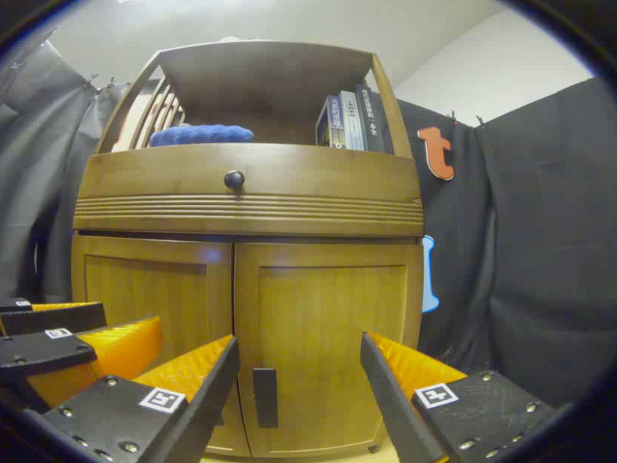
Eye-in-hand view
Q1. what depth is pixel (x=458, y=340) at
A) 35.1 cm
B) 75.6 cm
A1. B

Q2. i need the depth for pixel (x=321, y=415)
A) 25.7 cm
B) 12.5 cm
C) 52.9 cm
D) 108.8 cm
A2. A

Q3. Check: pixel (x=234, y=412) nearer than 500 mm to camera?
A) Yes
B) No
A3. A

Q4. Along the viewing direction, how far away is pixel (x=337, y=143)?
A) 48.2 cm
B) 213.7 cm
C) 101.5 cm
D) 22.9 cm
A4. A

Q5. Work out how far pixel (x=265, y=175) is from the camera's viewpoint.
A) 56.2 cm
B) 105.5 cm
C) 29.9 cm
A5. C

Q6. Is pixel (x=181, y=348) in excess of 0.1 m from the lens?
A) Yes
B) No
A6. A

